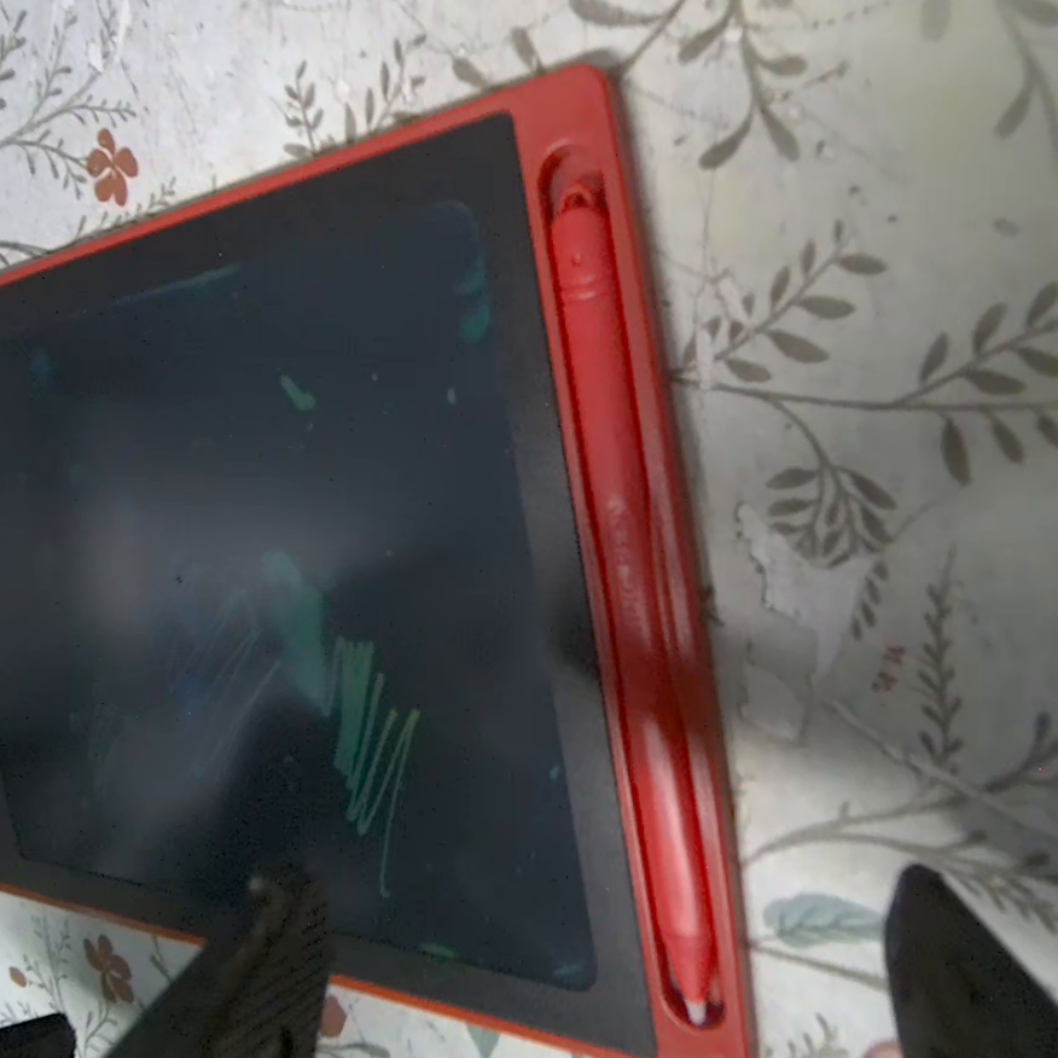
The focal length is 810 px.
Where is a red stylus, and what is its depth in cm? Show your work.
Pixel: (580, 228)
Endpoints: (572, 184), (695, 1024)
Span in pixels = sqrt((695 - 572)^2 + (1024 - 184)^2) = 849 px
Real span: about 11.8 cm
Distance = focal length * real span / span in pixels = 810 * 11.8 / 849 = 11.3 cm
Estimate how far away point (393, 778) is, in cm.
14.5
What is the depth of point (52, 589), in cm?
18.3
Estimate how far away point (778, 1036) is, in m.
0.123
